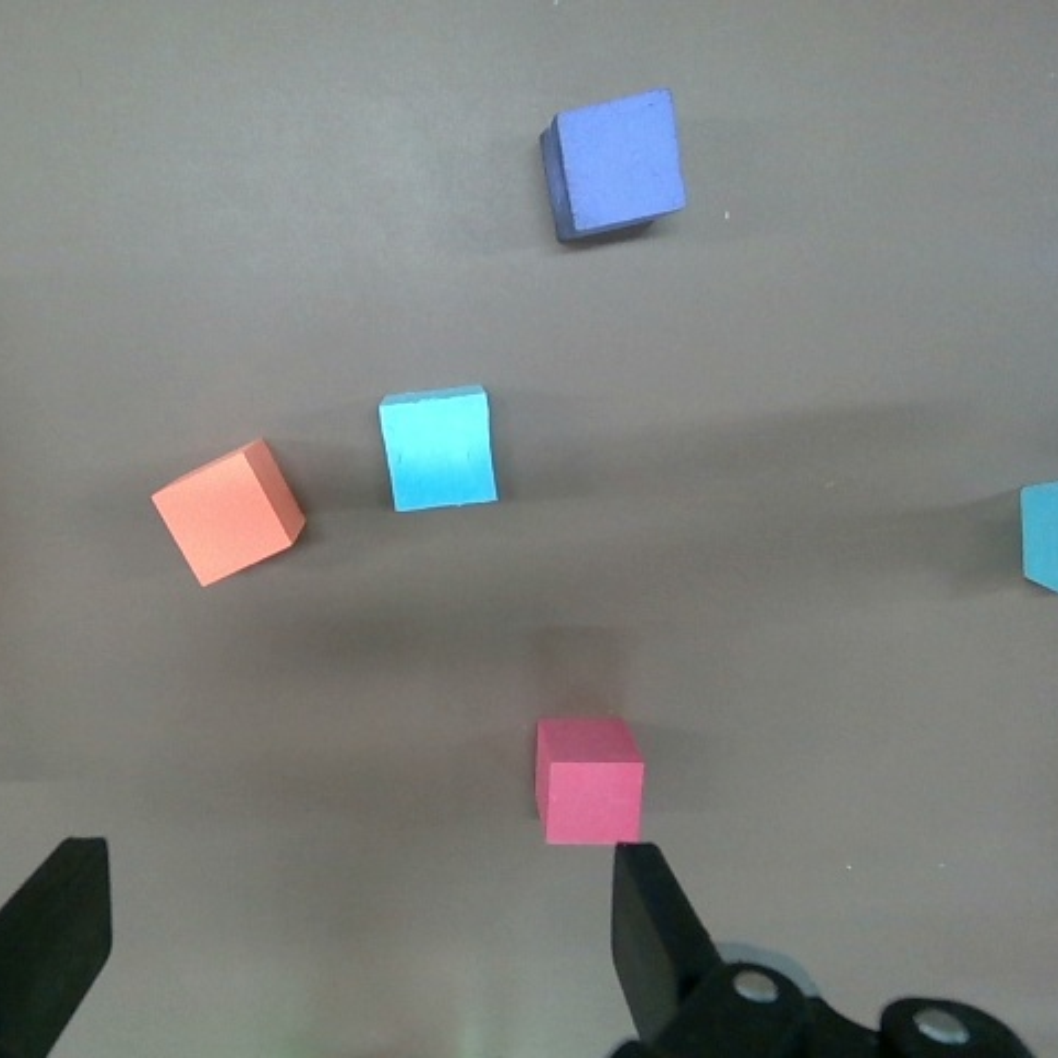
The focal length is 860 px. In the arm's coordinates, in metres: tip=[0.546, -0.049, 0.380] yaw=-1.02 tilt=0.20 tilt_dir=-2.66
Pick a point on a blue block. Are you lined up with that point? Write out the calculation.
Blue block: pixel (435, 448)
Where the gripper would land: (407, 481)
Offset right in the picture ≈ 0.016 m
Offset up in the picture ≈ 0.018 m
Picture right, in the arm's axes = (cos(yaw), sin(yaw)) = (cos(-1.02), sin(-1.02)) = (0.523, -0.852)
Picture up, in the arm's axes = (-sin(yaw), cos(yaw)) = (0.852, 0.523)
Move = offset right × picture right + offset up × picture up = 0.016 × (0.523, -0.852) + 0.018 × (0.852, 0.523) = (0.024, -0.004) m
New position = tip + move = (0.546, -0.049) + (0.024, -0.004) = (0.570, -0.053) m
Distance to move = √(0.024² + (-0.004)²) = 0.024 m
Lined up (within 0.02 m)? 0.024 ≥ 0.02, so no
